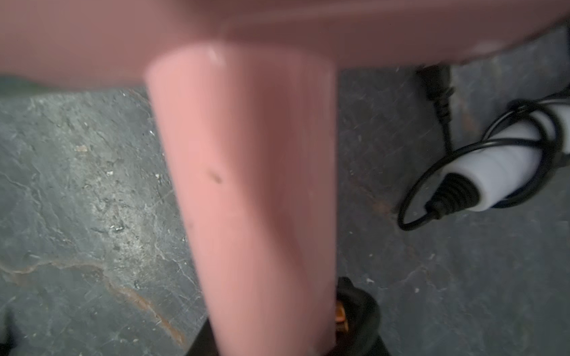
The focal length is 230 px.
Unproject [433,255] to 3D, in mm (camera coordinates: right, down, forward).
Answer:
(126, 61, 196)

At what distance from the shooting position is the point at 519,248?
219 millimetres

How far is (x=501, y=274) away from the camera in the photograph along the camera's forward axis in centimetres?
21.7

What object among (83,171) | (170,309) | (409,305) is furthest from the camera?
(409,305)

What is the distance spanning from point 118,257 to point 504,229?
1.022 ft

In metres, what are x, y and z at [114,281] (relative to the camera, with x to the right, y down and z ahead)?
(-0.106, 0.059, 0.138)

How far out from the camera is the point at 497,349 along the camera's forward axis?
0.227 metres

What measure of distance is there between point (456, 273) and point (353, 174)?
5.30 inches

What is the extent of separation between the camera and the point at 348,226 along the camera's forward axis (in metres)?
0.173

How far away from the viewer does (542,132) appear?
0.453 ft

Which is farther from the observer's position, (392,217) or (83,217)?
(392,217)

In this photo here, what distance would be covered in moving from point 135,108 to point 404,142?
187mm

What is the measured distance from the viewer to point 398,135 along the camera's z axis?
175mm

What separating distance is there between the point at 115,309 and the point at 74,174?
0.081 metres

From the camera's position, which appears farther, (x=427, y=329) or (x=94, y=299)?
(x=427, y=329)

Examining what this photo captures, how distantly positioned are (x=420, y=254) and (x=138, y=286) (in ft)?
0.696

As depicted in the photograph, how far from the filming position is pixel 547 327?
9.46 inches

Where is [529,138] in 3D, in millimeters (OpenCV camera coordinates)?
(152, -23, 143)

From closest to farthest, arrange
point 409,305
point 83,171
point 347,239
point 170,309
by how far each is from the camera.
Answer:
point 83,171 → point 170,309 → point 347,239 → point 409,305

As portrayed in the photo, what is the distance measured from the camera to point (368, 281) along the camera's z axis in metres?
0.182

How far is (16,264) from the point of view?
12.5 centimetres

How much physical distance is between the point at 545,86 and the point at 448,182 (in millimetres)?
156
